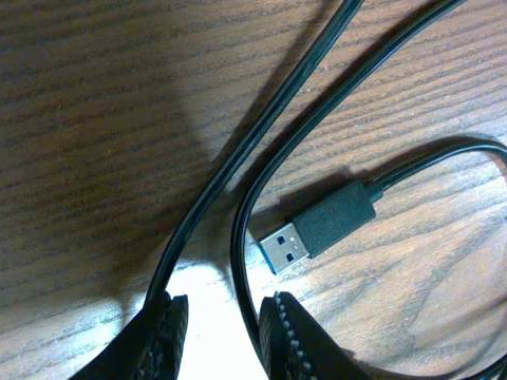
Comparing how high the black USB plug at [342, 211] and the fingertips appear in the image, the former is higher.
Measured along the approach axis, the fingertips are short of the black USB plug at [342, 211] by 2.6cm.
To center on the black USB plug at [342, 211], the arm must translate right.
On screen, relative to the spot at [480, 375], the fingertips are higher.
